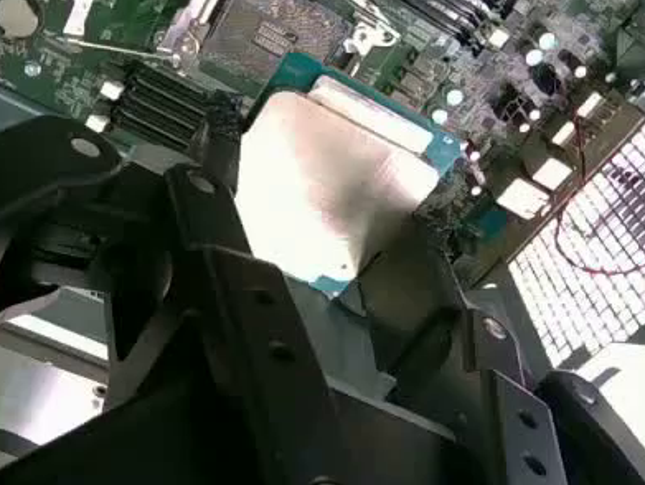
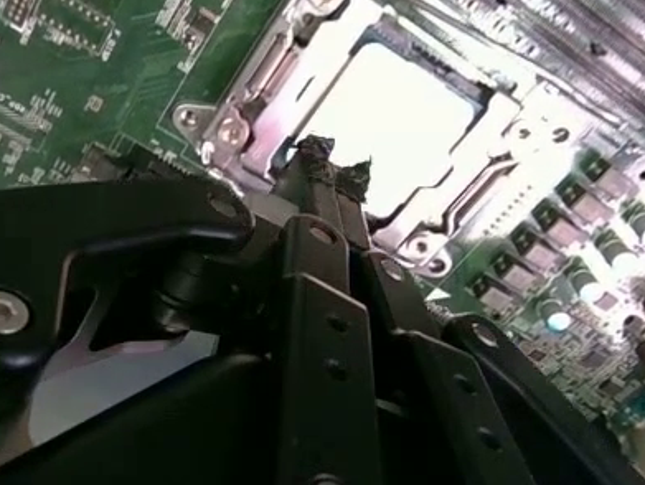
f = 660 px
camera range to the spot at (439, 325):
0.122 meters
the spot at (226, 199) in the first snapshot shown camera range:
0.109 meters
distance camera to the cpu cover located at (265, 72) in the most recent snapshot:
0.177 meters
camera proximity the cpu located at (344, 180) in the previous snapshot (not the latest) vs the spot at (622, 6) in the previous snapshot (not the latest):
the cpu located at (344, 180) in the previous snapshot (not the latest)
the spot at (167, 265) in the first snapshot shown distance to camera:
0.104 meters
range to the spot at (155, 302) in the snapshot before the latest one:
0.106 meters
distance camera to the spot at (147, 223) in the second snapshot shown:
0.097 meters
